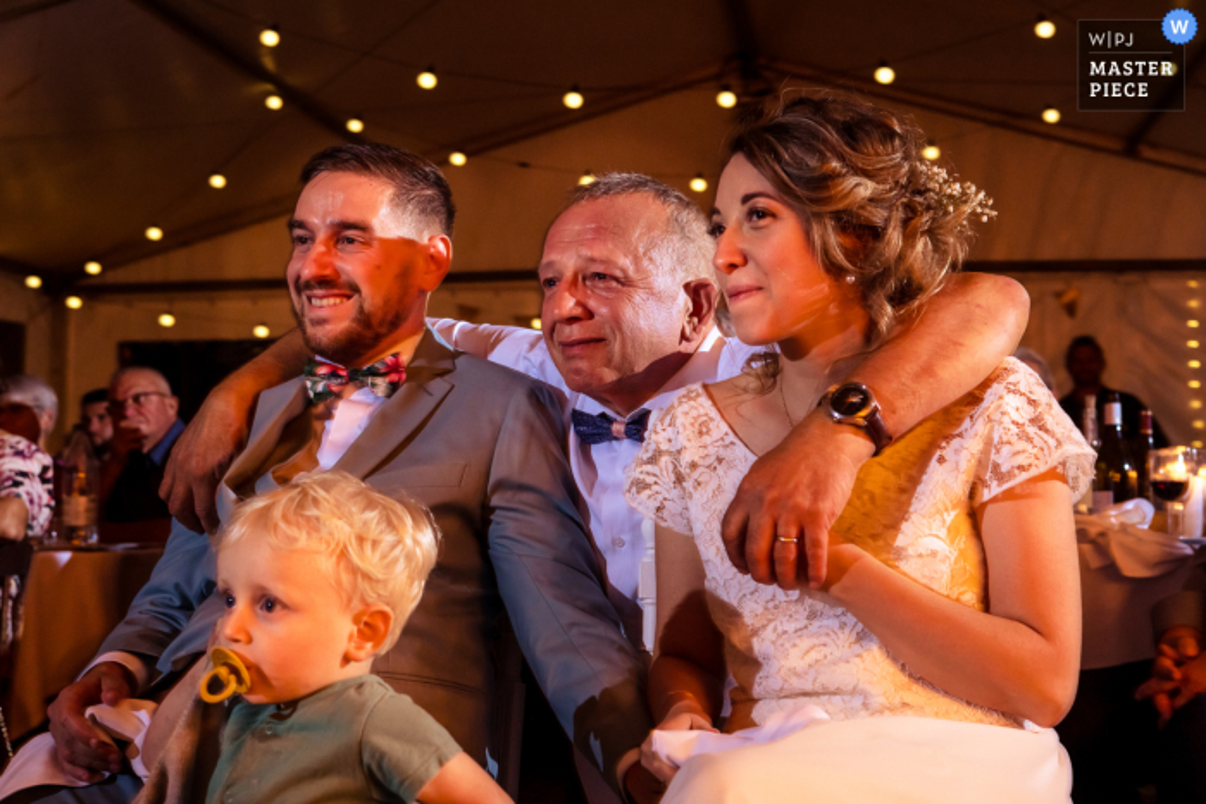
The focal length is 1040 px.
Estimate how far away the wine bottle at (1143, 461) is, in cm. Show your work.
Edge pixels: (1144, 409), (1144, 497)
Real span ≈ 35.9 cm
Span in the image = 497 - 409 = 88 px
Depth = focal length * real span / span in the image = 1040 * 35.9 / 88 = 424.3 cm
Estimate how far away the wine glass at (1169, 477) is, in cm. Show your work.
Edge pixels: (1172, 446), (1172, 501)
Real span ≈ 17.1 cm
Span in the image = 501 - 446 = 55 px
Depth = focal length * real span / span in the image = 1040 * 17.1 / 55 = 323.3 cm
